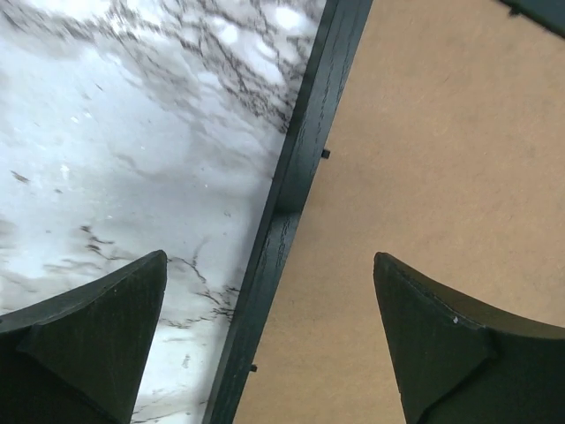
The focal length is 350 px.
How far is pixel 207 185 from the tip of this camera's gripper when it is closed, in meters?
0.05

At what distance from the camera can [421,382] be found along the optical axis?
0.321ft

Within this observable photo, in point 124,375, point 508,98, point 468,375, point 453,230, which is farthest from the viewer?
point 453,230

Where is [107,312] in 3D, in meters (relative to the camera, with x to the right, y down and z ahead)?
(-0.052, 0.028, 0.099)

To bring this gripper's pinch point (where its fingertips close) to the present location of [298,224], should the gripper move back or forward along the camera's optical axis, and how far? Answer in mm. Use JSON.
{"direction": "forward", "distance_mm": 31}

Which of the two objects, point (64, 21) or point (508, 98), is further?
point (508, 98)

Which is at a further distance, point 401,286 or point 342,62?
point 342,62

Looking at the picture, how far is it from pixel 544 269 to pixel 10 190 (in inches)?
12.82

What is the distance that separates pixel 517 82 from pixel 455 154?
0.05m

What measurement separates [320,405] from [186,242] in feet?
0.50

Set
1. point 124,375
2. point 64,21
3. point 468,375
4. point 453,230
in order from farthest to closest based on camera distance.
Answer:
point 453,230 > point 64,21 > point 124,375 > point 468,375

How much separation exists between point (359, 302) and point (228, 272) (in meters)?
0.08

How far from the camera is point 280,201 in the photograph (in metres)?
0.17

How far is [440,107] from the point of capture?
0.18m

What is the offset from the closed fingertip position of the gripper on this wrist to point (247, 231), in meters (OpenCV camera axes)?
(-0.013, -0.011, 0.035)

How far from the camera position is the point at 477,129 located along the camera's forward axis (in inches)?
7.41

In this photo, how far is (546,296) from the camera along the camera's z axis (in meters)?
0.26

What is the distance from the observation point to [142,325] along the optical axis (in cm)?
12.4

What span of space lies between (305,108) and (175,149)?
6.2 centimetres

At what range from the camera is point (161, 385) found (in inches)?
8.16

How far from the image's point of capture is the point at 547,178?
216 mm

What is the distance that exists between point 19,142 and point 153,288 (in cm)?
8.3

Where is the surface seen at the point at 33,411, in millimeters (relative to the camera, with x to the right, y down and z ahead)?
(-53, 41, 72)

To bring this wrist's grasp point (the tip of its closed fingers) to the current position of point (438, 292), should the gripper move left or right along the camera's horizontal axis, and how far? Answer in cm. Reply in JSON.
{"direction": "right", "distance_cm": 5.0}

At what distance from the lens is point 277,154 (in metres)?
0.17

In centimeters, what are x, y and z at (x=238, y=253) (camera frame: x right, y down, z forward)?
(-2.5, 2.0, 18.8)
